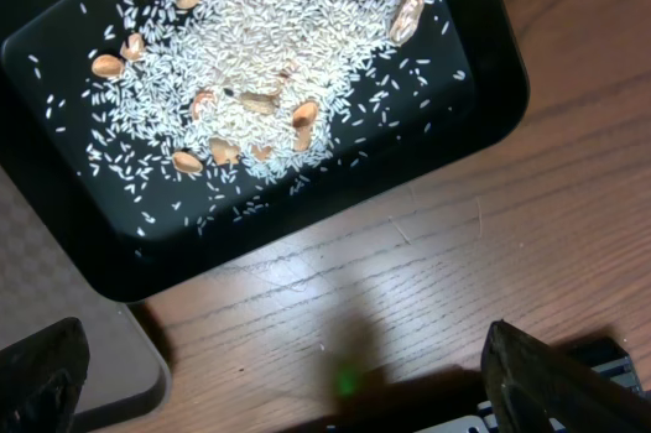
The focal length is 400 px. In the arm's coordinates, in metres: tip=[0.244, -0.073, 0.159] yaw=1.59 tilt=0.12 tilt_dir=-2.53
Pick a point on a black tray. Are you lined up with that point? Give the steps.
Black tray: pixel (1, 24)
Going straight down, the gripper lands at: (299, 177)
Gap right in the image ≈ -0.171 m
Gap up in the image ≈ 0.090 m
Image right, in the arm's axes = (cos(yaw), sin(yaw)) = (cos(1.59), sin(1.59)) = (-0.019, 1.000)
Image up, in the arm's axes = (-sin(yaw), cos(yaw)) = (-1.000, -0.019)
Move = gap right × image right + gap up × image up = -0.171 × (-0.019, 1.000) + 0.090 × (-1.000, -0.019) = (-0.087, -0.173) m
Goal = tip + move = (0.244, -0.073) + (-0.087, -0.173) = (0.157, -0.246) m
Length of the move = √((-0.087)² + (-0.173)²) = 0.194 m
Lined up (within 0.02 m)? 0.194 ≥ 0.02, so no
